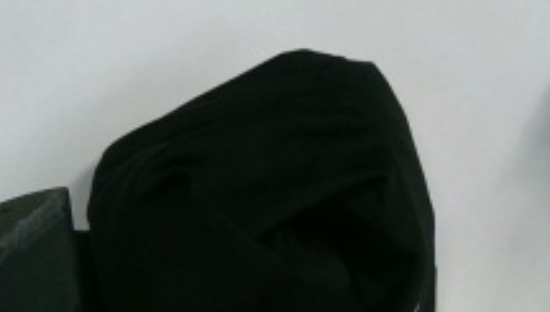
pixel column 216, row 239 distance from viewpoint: 178 millimeters
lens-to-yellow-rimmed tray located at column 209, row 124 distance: no yellow-rimmed tray visible
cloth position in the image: column 269, row 249
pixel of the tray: not visible
